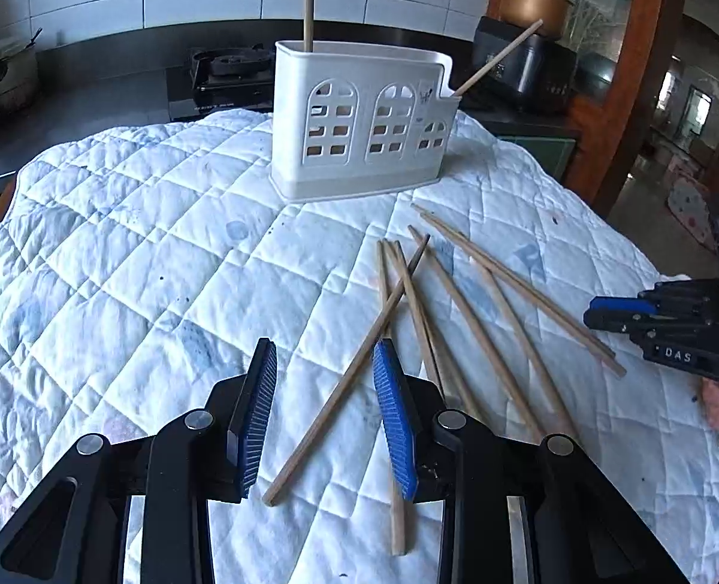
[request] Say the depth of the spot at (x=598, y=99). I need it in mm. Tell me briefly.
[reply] Approximately 871 millimeters.
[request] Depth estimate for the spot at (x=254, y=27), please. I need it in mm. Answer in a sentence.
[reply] That's 777 millimeters.
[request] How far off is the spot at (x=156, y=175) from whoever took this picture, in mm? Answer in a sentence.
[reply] I'd estimate 339 millimeters.
